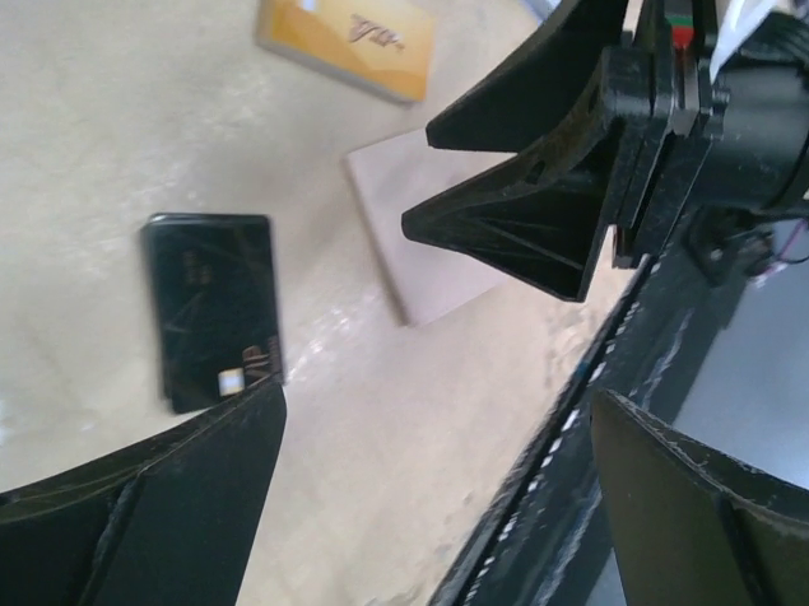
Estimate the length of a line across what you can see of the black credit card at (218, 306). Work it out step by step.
Real size ≈ 5.2 cm
Opposite edges: (157, 315), (275, 299)
Size in the image = sqrt((275 - 157)^2 + (315 - 299)^2) = 119 px
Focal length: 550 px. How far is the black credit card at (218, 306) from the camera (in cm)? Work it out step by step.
Distance = focal length * real size / size in the image = 550 * 5.2 / 119 = 24.0 cm
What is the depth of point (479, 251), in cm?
22.6
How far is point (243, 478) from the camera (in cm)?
11.9
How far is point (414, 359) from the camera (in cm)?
33.3
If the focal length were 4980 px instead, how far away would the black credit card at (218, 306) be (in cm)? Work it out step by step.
Distance = focal length * real size / size in the image = 4980 * 5.2 / 119 = 217.6 cm
